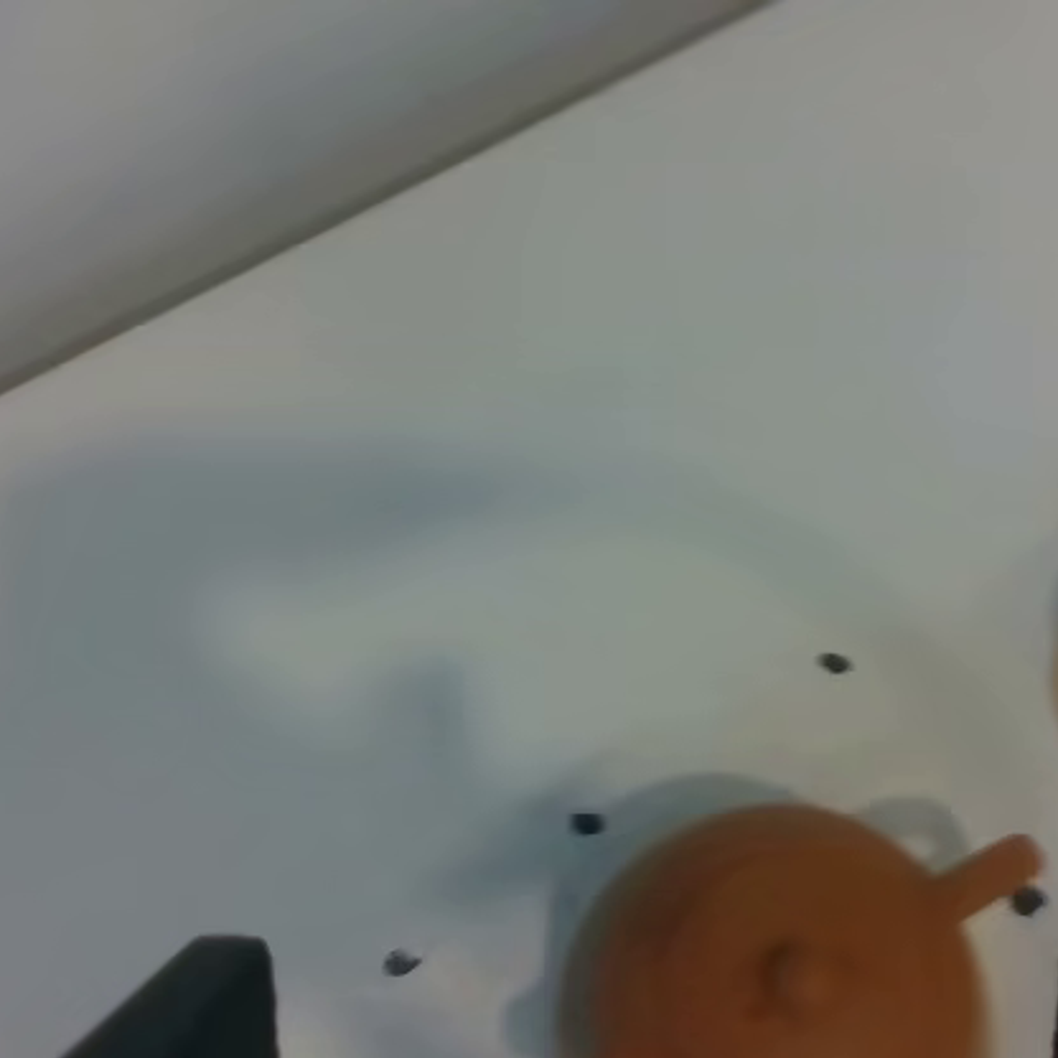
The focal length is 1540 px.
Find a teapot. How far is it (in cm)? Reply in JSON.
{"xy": [779, 1005], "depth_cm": 31.8}
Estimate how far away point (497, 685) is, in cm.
41.5
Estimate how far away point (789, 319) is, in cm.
45.8
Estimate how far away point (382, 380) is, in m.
0.449
